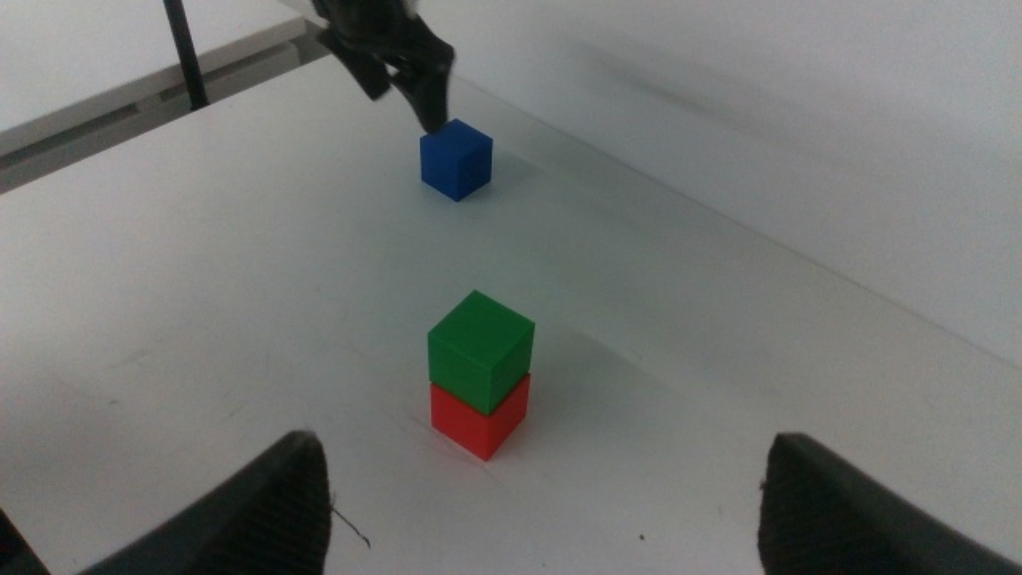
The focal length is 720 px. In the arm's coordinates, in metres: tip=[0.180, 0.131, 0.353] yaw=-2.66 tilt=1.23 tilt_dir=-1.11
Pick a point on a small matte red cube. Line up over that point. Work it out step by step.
Small matte red cube: pixel (476, 432)
Spot straight below the gripper: below the image
Gap right in the image: about -0.011 m
Gap up in the image: about 0.247 m
Image right, in the arm's axes = (cos(yaw), sin(yaw)) = (cos(-2.66), sin(-2.66)) = (-0.886, -0.463)
Image up, in the arm's axes = (-sin(yaw), cos(yaw)) = (0.463, -0.886)
Move = gap right * image right + gap up * image up = -0.011 * (-0.886, -0.463) + 0.247 * (0.463, -0.886) = (0.124, -0.214) m
Goal = tip + move = (0.180, 0.131) + (0.124, -0.214) = (0.304, -0.083) m
Length of the move = sqrt(0.124^2 + (-0.214)^2) = 0.247 m
Already lined up (within 0.02 m)? 0.247 >= 0.02, so no
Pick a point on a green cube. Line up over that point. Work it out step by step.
Green cube: pixel (481, 337)
Spot straight below the gripper: below the image
Gap right in the image: about -0.011 m
Gap up in the image: about 0.262 m
Image right, in the arm's axes = (cos(yaw), sin(yaw)) = (cos(-2.66), sin(-2.66)) = (-0.886, -0.463)
Image up, in the arm's axes = (-sin(yaw), cos(yaw)) = (0.463, -0.886)
Move = gap right * image right + gap up * image up = -0.011 * (-0.886, -0.463) + 0.262 * (0.463, -0.886) = (0.131, -0.227) m
Goal = tip + move = (0.180, 0.131) + (0.131, -0.227) = (0.311, -0.096) m
Length of the move = sqrt(0.131^2 + (-0.227)^2) = 0.262 m
Already lined up (within 0.02 m)? 0.262 >= 0.02, so no
